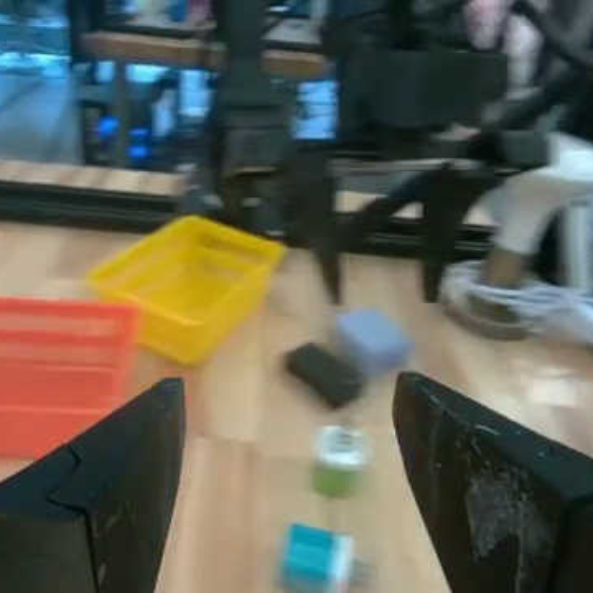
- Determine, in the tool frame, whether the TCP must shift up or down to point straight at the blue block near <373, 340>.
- down
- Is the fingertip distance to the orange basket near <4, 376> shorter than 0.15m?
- nope
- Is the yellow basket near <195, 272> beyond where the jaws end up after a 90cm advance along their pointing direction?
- nope
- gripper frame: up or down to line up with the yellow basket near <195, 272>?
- down
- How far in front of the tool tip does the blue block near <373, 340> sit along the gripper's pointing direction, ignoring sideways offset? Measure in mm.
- about 309mm
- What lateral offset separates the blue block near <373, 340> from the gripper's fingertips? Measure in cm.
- right: 9.3cm
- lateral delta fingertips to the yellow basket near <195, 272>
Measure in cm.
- left: 6.5cm
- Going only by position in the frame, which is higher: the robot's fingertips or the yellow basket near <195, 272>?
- the yellow basket near <195, 272>
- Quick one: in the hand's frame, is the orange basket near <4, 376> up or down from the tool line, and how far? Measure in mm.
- down: 137mm
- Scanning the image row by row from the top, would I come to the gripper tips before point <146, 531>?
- yep
